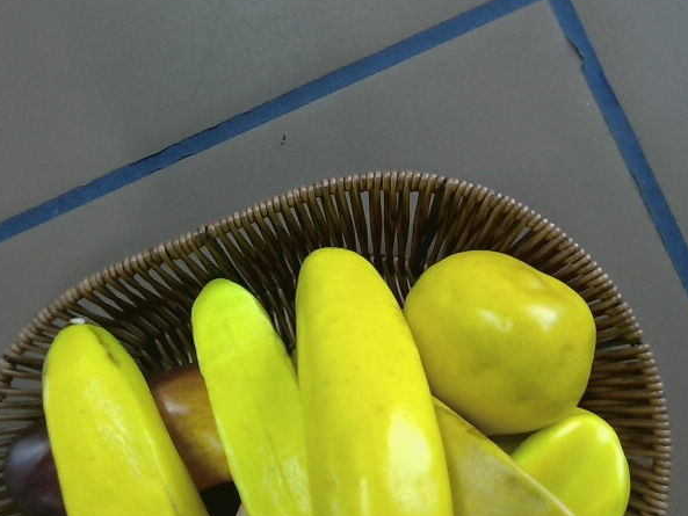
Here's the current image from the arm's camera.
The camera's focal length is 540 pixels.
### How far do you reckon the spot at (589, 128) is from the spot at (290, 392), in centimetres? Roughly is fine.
About 20 cm.

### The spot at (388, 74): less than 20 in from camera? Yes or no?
Yes.

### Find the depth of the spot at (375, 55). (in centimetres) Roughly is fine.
About 28 cm.

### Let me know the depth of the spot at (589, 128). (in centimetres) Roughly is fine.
About 27 cm.

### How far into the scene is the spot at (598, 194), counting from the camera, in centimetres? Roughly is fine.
About 27 cm.

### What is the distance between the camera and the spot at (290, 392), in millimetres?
About 193 mm.

